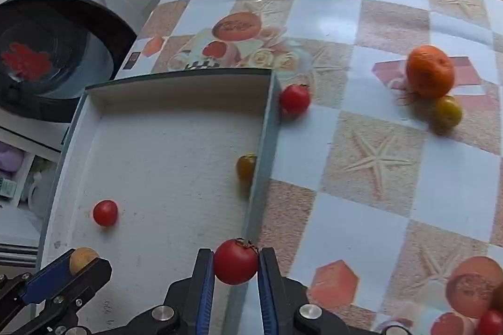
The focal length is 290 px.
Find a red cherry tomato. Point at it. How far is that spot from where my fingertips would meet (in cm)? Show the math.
Where the fingertips would meet: pixel (236, 265), depth ~ 12.9 cm
Red cherry tomato: pixel (234, 260), depth ~ 11.0 cm
Ahead = object depth - fingertip depth = 11.0 - 12.9 = -1.9 cm
Right of the fingertips ~ -0.1 cm
Down from the fingertips ~ -0.8 cm
Distance = sqrt(ahead**2 + right**2 + down**2) = sqrt((-1.9)**2 + (-0.1)**2 + (-0.8)**2) = 2.1 cm
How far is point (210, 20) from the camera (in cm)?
26.9
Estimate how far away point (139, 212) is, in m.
0.24
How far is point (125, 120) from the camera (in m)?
0.27
